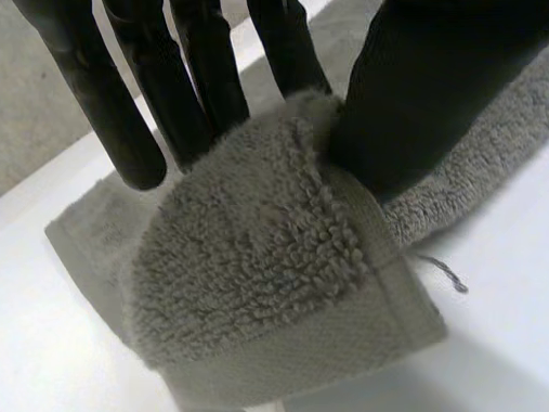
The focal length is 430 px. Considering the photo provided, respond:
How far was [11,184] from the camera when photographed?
1.992ft

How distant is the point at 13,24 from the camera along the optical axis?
0.55 m

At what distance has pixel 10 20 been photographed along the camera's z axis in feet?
1.79

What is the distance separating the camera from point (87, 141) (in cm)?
61.0

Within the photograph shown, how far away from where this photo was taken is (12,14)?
0.55 meters

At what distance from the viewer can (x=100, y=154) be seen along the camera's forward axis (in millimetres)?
542
